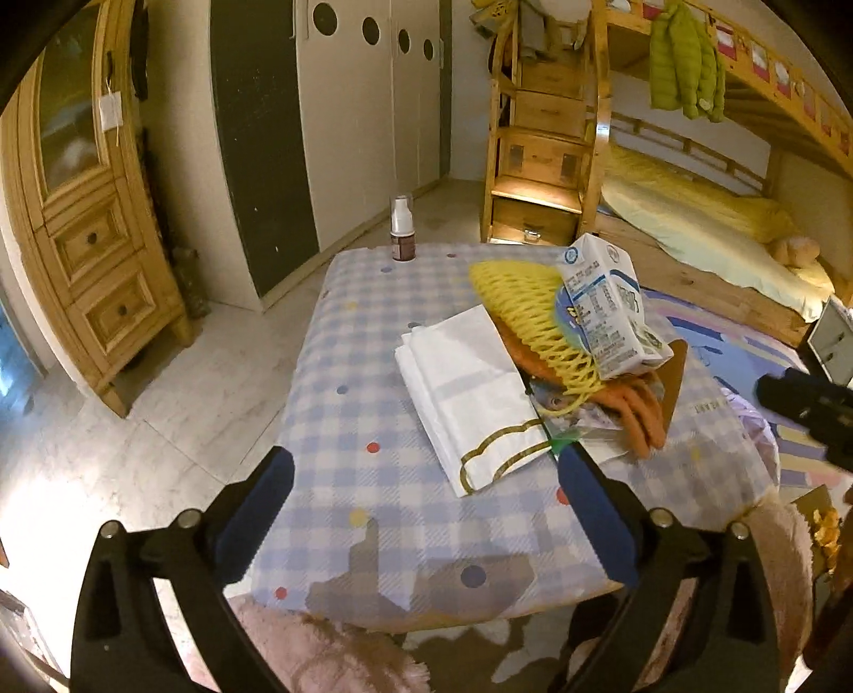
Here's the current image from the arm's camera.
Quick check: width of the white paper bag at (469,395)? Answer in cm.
7.8
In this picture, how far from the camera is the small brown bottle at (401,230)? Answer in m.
0.411
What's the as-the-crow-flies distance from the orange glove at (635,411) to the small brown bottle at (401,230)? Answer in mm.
349
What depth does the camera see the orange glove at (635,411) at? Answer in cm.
20.3
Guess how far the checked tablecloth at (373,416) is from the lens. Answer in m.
0.253
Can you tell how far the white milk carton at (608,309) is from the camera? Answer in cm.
19.7
